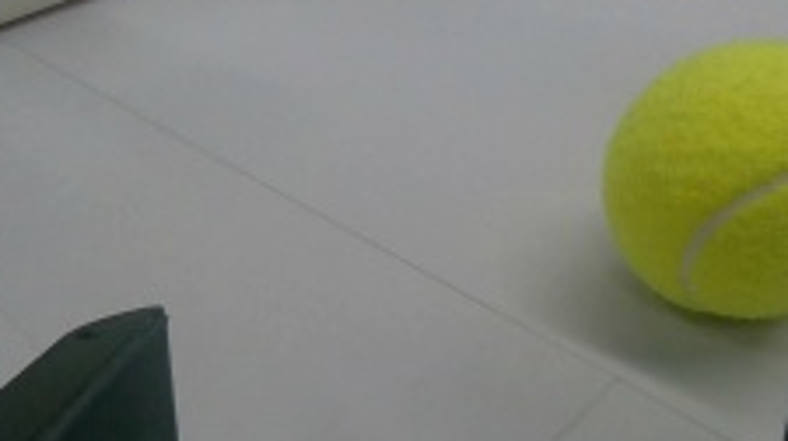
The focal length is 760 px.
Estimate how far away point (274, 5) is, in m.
0.390
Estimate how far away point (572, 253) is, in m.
0.225
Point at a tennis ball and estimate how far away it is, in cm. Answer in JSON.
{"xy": [751, 155], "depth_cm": 15.8}
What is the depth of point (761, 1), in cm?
35.6
